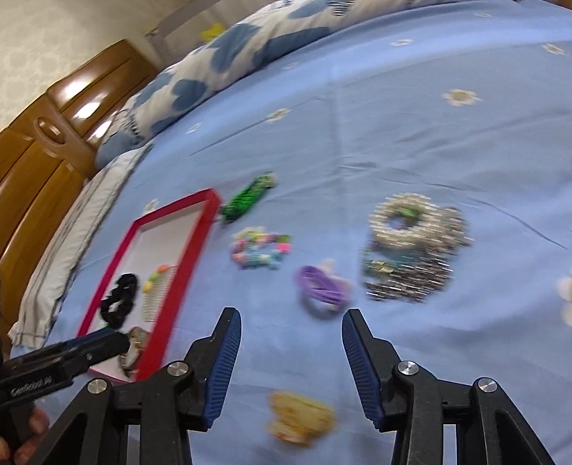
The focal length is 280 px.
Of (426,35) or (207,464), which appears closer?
(207,464)

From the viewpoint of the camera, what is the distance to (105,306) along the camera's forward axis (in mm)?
342

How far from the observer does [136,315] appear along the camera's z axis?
0.331m

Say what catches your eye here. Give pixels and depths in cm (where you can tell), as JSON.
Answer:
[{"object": "multicoloured bead bracelet", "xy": [261, 248]}, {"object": "purple band", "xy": [321, 289]}, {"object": "blue-and-white patterned duvet", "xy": [327, 15], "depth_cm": 65.8}, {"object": "green bracelet", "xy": [246, 198]}, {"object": "red-rimmed tray", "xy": [186, 267], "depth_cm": 31.7}, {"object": "wooden headboard", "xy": [21, 184]}]

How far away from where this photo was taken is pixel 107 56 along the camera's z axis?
3.867ft

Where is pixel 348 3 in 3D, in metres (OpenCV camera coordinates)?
(0.187, -0.693, 0.629)

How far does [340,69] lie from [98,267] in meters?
0.671

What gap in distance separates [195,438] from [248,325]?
0.372ft

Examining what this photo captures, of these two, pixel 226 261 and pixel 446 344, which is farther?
pixel 226 261

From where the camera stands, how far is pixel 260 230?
0.316 meters

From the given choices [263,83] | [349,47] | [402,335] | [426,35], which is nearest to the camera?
[402,335]

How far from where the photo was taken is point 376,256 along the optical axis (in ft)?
0.720

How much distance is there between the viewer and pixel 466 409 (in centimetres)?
5.8

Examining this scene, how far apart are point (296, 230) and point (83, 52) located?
5.817 feet

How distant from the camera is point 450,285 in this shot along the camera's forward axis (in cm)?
17.2

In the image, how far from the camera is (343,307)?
8.07 inches

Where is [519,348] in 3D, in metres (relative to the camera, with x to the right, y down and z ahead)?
(0.141, 0.068, 0.116)

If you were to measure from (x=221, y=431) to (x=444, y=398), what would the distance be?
180mm
